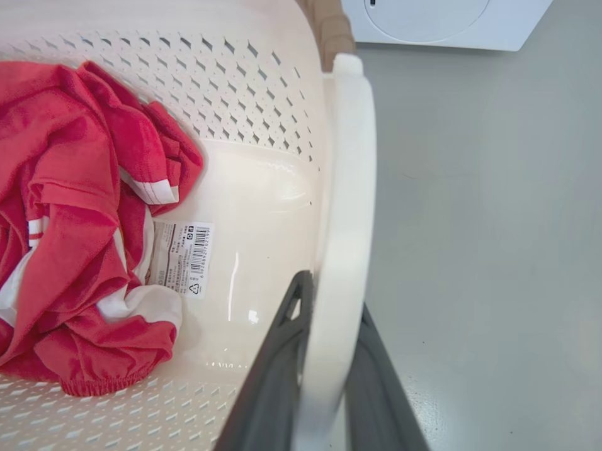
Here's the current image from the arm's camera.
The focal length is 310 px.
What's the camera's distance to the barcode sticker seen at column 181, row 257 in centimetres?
22.9
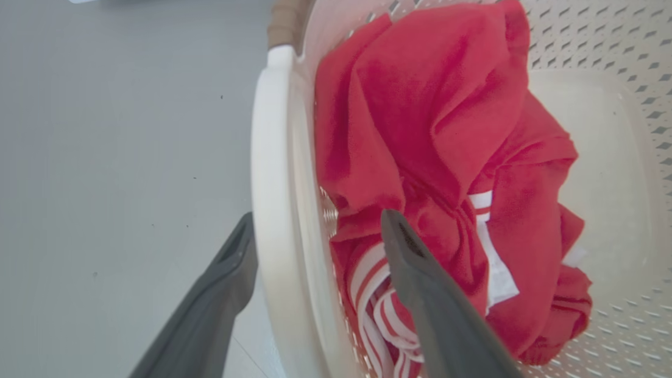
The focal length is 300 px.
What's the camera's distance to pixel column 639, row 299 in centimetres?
21.1
